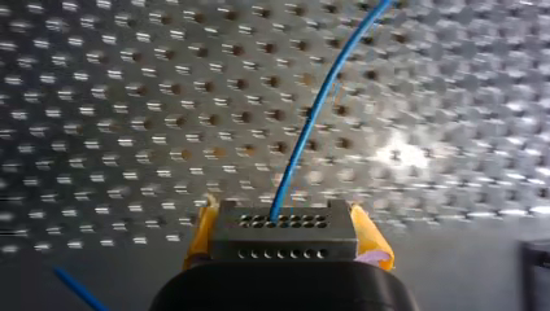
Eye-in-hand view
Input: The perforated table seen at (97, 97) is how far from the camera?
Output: 233 mm
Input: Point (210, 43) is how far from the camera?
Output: 232 mm
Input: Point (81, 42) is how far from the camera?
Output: 230 mm
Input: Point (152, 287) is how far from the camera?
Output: 242 mm
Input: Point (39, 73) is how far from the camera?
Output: 231 mm
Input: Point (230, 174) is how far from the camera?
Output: 238 mm
